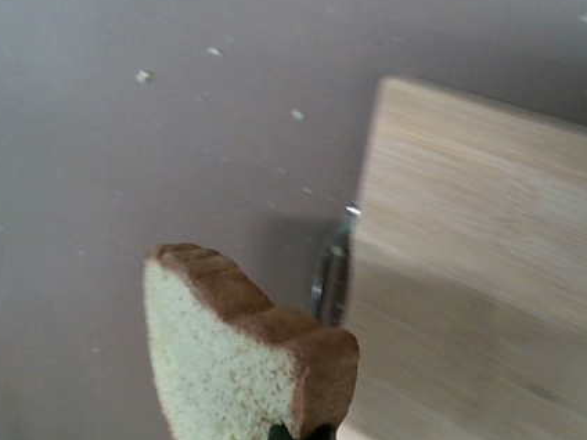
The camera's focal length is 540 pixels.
1. Estimate how far from the lens the board near [557, 324] is. Reply in plain English.
The board near [557, 324] sits 202 millimeters from the camera.
2. Determine whether the slice near [230, 368] or the point at [317, 60] is closer to the camera. Reply in plain English.
Between the slice near [230, 368] and the point at [317, 60], the lens is nearest to the slice near [230, 368].
3. Okay, the point at [101, 274] versus the point at [500, 211]: which one's closer to the camera? Reply in plain English.
Measured from the camera, the closer of the point at [101, 274] and the point at [500, 211] is the point at [500, 211].
4. By how much does the camera's distance to the point at [337, 321] exceed its distance to the point at [428, 432]? Reply in plain English.
The point at [337, 321] is farther from the camera than the point at [428, 432] by 38 millimeters.
5. Next, the distance between the board near [557, 324] and the slice near [230, 368]. Reply in plain English.
The board near [557, 324] and the slice near [230, 368] sit about 129 millimeters from each other.
6. From the camera, how far is the point at [251, 68]? Reply in plain English.
Looking through the camera, the point at [251, 68] is about 288 millimeters away.
